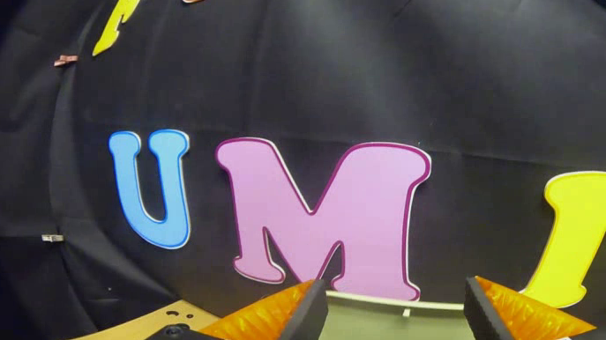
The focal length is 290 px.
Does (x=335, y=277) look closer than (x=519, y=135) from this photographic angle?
No

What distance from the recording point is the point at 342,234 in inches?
15.96

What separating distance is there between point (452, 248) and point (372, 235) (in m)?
0.116

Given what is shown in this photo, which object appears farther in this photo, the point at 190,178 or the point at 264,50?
the point at 190,178

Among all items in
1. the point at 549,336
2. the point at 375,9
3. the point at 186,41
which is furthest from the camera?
the point at 186,41

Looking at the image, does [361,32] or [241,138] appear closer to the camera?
[361,32]

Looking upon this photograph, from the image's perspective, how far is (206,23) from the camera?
1.524 feet

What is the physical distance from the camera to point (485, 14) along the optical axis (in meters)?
0.269

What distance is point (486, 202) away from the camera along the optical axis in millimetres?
306

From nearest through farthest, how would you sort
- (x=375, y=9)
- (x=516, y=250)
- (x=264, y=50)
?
(x=516, y=250)
(x=375, y=9)
(x=264, y=50)

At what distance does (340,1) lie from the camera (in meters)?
0.363

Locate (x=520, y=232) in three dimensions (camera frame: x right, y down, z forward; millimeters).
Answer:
(286, 102, 290)

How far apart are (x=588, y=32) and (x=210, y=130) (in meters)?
0.644

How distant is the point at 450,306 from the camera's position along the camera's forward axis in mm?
164

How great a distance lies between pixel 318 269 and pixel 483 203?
0.284 m

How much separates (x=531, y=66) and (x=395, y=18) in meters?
0.204

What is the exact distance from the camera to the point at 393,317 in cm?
18.4

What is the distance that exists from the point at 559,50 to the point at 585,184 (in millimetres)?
218

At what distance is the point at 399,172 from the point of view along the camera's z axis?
0.351 meters

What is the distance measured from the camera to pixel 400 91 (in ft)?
1.113

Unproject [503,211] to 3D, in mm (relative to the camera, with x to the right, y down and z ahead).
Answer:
(256, 67, 297)

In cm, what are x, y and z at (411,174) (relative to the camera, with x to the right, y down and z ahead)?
(13.9, 0.8, 34.5)

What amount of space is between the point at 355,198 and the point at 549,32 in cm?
39.2
